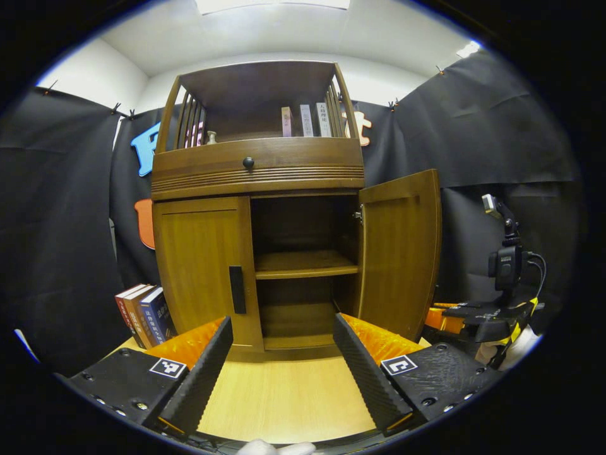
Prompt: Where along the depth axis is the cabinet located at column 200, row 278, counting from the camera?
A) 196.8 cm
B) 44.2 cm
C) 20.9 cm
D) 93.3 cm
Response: B) 44.2 cm

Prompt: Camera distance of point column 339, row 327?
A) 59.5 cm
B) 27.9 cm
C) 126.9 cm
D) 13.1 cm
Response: D) 13.1 cm

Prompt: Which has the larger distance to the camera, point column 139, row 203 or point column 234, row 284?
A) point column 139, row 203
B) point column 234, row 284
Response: A) point column 139, row 203

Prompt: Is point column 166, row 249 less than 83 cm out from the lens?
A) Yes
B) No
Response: A) Yes

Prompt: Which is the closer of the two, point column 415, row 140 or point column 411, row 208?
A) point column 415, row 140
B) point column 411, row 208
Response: B) point column 411, row 208

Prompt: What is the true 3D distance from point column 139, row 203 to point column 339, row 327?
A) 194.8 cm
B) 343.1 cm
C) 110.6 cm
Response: C) 110.6 cm

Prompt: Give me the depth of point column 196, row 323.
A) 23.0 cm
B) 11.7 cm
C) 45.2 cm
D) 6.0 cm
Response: C) 45.2 cm

